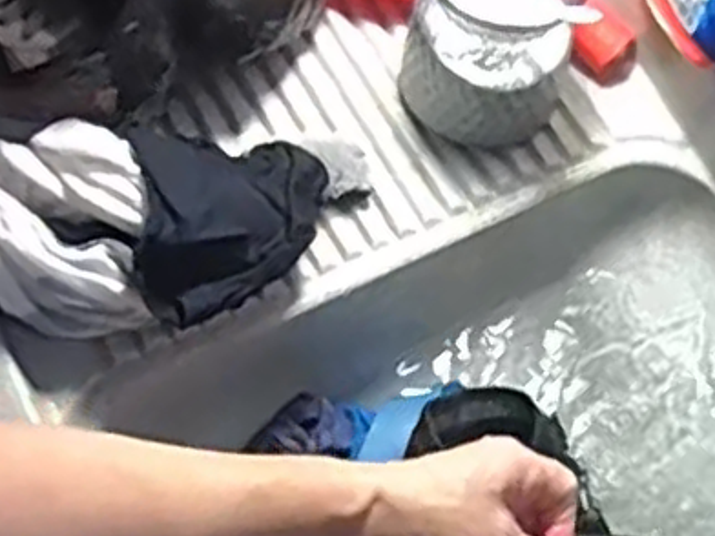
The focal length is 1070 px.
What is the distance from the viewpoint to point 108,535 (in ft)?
1.304

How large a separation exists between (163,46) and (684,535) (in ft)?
1.457

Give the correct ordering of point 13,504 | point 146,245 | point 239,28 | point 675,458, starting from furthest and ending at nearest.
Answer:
point 675,458 > point 239,28 > point 146,245 > point 13,504

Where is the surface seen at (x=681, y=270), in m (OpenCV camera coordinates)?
(0.233, 0.002, 0.755)

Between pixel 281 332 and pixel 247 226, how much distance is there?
0.095 meters

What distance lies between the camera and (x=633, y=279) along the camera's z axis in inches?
30.12

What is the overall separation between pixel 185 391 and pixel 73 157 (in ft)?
0.486

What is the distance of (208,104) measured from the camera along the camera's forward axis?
0.675m

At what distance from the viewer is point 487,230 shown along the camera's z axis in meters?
0.691

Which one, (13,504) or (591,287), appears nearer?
(13,504)

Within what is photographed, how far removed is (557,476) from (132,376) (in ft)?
0.838

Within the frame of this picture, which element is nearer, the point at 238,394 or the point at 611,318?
the point at 238,394

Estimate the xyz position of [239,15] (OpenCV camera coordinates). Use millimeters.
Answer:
(-66, -144, 629)

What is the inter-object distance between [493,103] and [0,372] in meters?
0.322

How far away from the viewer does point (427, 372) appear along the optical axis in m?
0.757

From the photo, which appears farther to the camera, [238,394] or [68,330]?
[238,394]

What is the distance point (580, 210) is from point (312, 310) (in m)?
0.200

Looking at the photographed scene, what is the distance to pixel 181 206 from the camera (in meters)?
0.579

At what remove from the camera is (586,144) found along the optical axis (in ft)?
2.350

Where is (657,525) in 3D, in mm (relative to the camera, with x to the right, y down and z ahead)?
(198, 171, 689)

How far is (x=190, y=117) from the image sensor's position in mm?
679

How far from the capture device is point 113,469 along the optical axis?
0.408 meters

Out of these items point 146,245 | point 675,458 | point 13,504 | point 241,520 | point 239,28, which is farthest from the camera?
point 675,458
